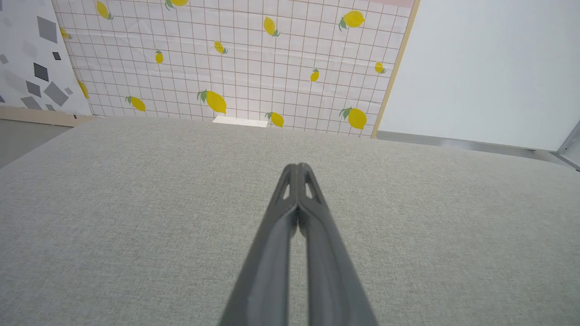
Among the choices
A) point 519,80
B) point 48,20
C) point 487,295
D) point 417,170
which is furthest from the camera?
point 519,80

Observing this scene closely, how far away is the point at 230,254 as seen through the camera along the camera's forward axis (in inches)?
8.04

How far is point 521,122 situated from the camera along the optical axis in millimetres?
1109

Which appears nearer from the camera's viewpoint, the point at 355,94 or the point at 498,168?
the point at 498,168

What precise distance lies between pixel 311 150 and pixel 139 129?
11.99 inches

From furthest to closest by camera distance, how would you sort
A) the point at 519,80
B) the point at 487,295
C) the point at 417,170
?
1. the point at 519,80
2. the point at 417,170
3. the point at 487,295

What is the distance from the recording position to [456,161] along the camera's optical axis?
39.1 centimetres

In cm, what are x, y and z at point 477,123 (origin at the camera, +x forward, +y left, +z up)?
(112.3, -97.8, 16.5)

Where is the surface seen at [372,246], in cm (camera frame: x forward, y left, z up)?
(22.4, -8.5, -9.3)

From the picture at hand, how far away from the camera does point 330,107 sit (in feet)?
3.02

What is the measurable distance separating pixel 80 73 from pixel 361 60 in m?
1.13

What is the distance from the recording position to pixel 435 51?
0.95m

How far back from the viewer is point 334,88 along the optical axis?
87.7cm

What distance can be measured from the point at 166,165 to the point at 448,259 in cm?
35.6

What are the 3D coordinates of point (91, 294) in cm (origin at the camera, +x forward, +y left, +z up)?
(16.3, 15.3, -10.8)

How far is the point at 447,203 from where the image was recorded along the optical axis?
0.29 m

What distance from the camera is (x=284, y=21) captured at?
29.87 inches

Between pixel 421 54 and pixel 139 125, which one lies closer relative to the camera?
pixel 139 125

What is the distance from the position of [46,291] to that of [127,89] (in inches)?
38.57

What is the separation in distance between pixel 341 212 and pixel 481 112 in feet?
4.15

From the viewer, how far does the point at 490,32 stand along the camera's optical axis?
0.90 metres

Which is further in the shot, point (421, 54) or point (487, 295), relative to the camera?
point (421, 54)

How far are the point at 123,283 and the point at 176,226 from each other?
2.47 inches
